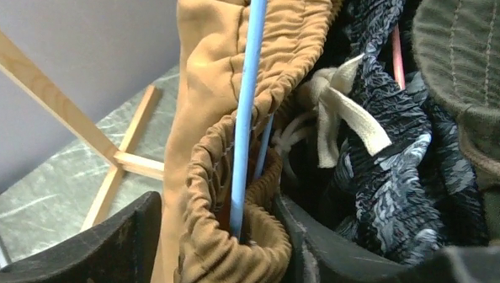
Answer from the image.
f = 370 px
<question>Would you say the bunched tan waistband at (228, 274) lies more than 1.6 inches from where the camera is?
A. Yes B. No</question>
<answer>A.</answer>
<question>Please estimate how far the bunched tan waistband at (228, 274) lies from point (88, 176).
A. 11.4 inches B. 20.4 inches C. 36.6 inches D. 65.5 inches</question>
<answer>B.</answer>
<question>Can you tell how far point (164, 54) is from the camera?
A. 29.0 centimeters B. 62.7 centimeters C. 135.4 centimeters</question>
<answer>B.</answer>
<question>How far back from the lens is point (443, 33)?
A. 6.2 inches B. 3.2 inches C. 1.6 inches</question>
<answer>A.</answer>
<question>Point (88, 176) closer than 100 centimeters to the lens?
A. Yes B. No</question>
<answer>A.</answer>
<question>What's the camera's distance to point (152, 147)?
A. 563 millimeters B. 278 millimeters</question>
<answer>A.</answer>
